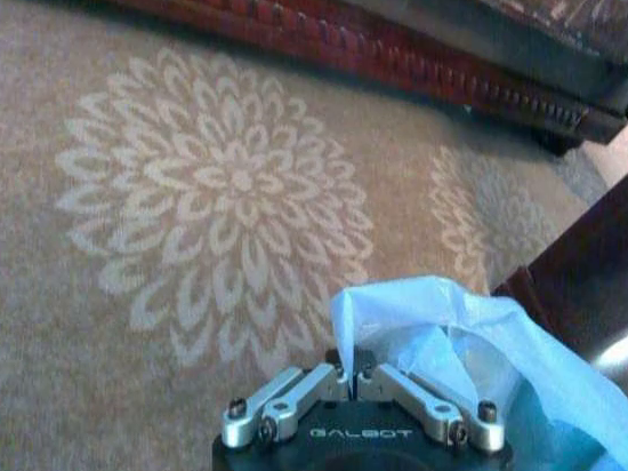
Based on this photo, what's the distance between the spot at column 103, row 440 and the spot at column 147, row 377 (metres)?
~0.056m

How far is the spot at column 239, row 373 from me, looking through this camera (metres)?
Maybe 0.426m.

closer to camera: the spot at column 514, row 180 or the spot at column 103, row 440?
The spot at column 103, row 440.

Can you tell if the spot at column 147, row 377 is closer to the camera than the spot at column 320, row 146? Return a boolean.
True

